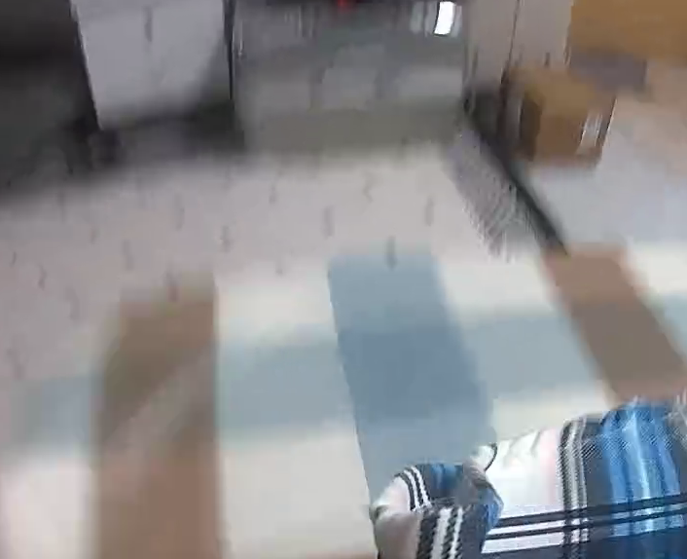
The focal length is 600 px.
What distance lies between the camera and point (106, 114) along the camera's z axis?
1410 millimetres

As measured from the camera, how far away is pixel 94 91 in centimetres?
136.5

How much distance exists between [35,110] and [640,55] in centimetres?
200.9

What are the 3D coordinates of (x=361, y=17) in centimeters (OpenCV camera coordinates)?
(2.3, -54.3, 115.3)

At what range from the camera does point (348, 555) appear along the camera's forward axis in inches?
8.87

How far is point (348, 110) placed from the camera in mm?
1259

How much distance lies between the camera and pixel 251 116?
1.251 metres

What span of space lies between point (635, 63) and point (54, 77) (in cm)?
189.0

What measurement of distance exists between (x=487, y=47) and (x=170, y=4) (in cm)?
75.9

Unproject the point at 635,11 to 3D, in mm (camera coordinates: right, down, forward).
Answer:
(995, -1026, 1840)

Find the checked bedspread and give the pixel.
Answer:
(416, 346)

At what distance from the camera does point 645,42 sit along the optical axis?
192.7 centimetres

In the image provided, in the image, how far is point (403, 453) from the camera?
0.860 ft

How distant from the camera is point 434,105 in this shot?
128.0 centimetres
